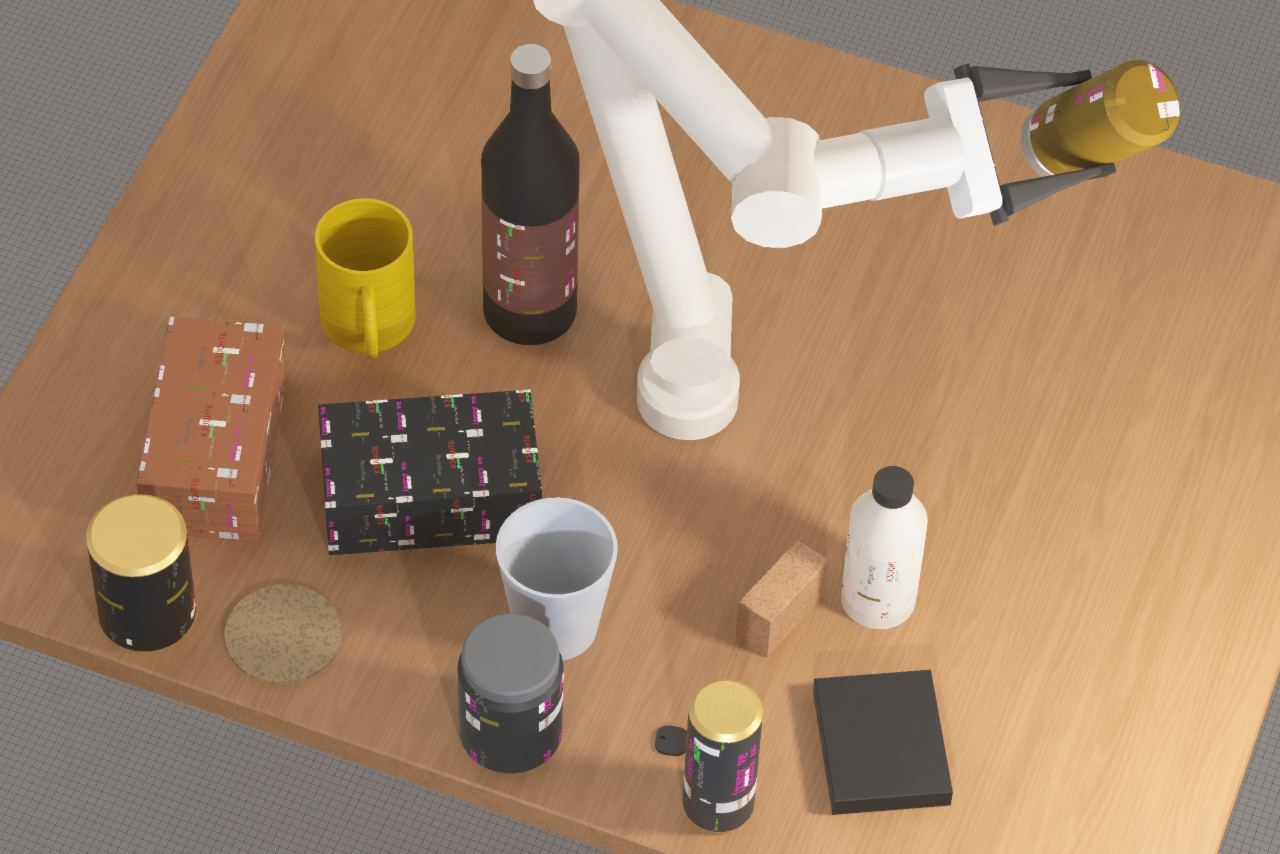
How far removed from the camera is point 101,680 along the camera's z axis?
3.791 metres

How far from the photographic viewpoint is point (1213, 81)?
429.3cm

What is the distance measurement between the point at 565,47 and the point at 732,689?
0.754 metres

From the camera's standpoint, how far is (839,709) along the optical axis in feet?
9.467

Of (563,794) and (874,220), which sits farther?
(874,220)

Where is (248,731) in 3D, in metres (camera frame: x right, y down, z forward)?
(-0.381, 0.296, 3.761)

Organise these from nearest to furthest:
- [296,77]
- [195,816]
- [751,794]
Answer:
[751,794]
[296,77]
[195,816]

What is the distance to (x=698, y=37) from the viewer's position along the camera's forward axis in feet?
10.856

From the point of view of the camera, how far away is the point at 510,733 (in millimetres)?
2817

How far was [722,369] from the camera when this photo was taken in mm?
2986

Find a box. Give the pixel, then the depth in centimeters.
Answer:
(782, 598), 290.9 centimeters

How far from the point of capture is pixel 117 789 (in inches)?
146.39

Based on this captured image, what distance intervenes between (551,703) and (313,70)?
2.351 feet

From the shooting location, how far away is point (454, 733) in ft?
9.477

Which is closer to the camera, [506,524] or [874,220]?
[506,524]

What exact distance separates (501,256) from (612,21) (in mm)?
410

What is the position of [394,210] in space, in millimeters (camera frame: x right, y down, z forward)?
(-194, -171, 3056)

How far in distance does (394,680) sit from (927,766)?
15.99 inches
